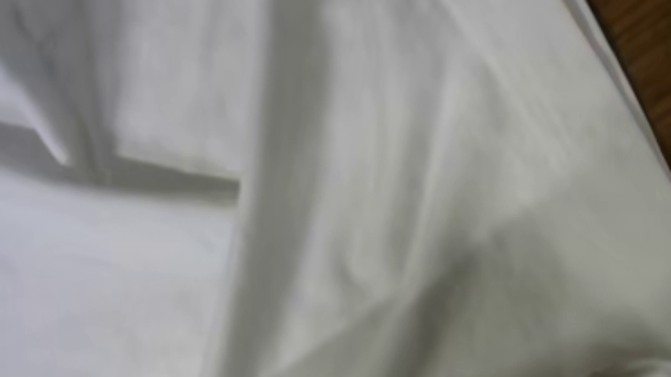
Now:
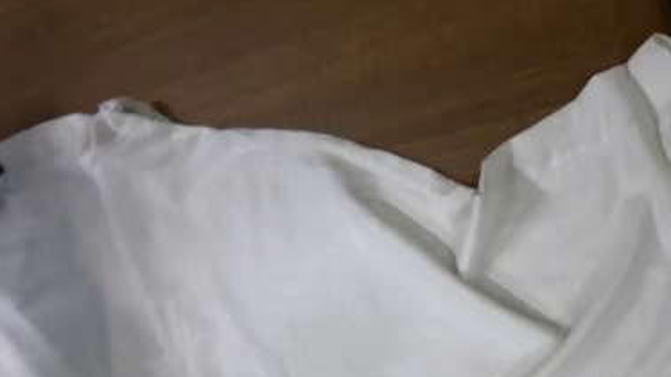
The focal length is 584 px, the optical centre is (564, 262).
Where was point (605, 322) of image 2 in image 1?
[311, 144]
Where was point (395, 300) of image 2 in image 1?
[38, 257]
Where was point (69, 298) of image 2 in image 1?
out of view
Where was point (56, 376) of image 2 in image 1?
out of view
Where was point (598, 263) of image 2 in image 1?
[257, 48]
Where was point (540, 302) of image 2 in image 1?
[211, 160]
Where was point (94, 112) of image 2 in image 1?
out of view
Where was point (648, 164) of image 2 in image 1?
out of view
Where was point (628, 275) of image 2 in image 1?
[308, 45]
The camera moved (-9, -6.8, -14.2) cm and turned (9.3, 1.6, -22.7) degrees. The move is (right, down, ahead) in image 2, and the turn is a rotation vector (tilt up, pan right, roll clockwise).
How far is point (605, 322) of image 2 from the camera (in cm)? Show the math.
Match in image 1: (311, 144)
Lens distortion: small
Without the rotation = (311, 144) rotated by (-9.3, -1.6, 22.7) degrees = (346, 148)
Shift in x = 346 − 605 = -259 px
Pixels from centre = 346 − 564 = -218 px
Depth = (focal length × move right − pixels from centre × move ahead) / shift = (584 × (-9) − (-218) × (-14.2)) / (-259) = (-5256 − 3095.6) / (-259) = -8351.6 / (-259) = 32.2 cm
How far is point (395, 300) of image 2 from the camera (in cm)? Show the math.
Match in image 1: (38, 257)
Lens distortion: too large to triangulate
Depth by eye ≈ 35.6 cm
